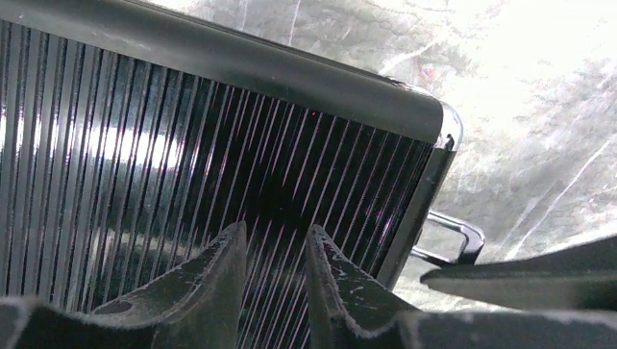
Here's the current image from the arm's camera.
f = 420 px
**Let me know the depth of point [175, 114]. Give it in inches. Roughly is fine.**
Roughly 5 inches from the viewpoint.

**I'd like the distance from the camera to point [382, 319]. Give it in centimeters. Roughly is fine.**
Around 7 centimeters.

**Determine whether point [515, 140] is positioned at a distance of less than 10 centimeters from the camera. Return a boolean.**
false

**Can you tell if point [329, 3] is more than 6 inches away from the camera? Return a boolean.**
true

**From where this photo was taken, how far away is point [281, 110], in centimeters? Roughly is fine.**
It's about 14 centimeters away.

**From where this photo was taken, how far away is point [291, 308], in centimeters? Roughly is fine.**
Maybe 17 centimeters.

